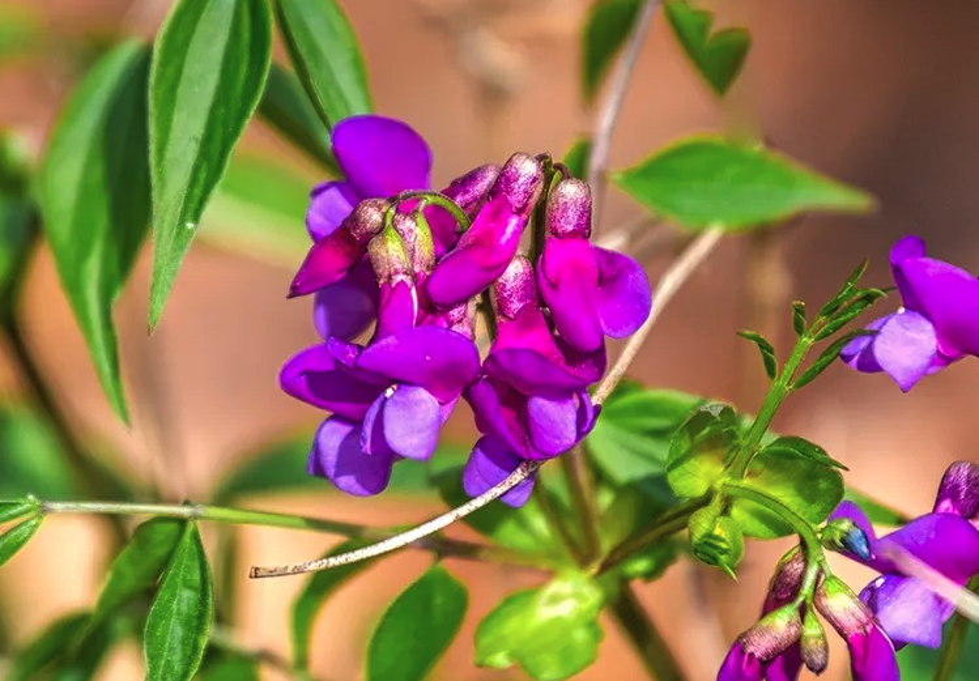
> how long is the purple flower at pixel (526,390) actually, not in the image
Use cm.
1.8
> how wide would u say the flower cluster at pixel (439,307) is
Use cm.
2.8
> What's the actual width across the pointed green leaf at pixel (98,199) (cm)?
1.1
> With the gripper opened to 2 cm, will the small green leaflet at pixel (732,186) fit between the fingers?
yes
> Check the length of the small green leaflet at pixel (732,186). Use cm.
2.5
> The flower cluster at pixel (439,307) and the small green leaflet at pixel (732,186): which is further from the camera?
small green leaflet
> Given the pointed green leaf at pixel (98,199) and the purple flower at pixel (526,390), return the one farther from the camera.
pointed green leaf
